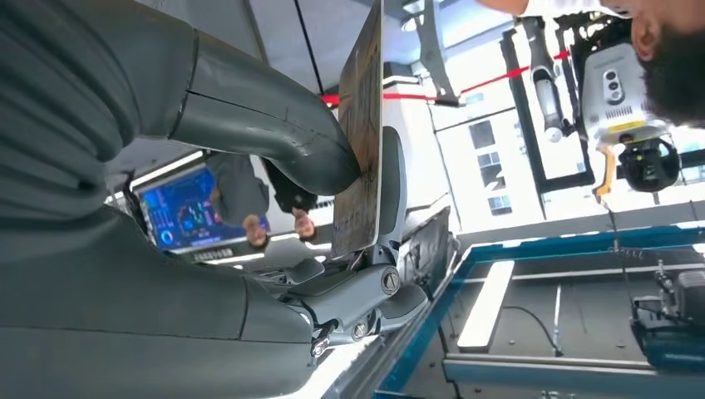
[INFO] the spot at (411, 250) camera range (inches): 110.9
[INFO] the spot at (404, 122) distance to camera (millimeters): 4833
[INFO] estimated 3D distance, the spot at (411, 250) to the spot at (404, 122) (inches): 98.6
